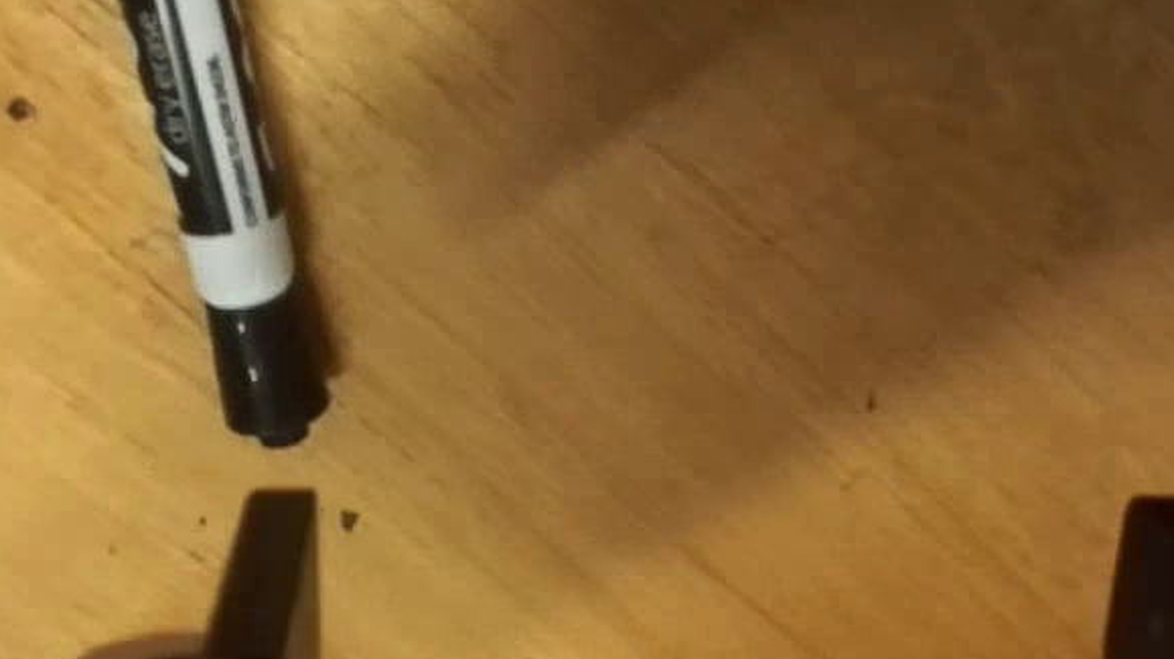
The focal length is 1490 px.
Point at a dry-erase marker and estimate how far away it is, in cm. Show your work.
Location: (183, 7)
Opposite edges: (139, 77), (251, 49)
Size in pixels = sqrt((251 - 139)^2 + (77 - 49)^2) = 115 px
Real size: about 1.7 cm
Depth = focal length * real size / size in pixels = 1490 * 1.7 / 115 = 22.0 cm
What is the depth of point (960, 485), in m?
0.255
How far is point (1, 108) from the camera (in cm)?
24.6
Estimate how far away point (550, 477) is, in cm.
26.5
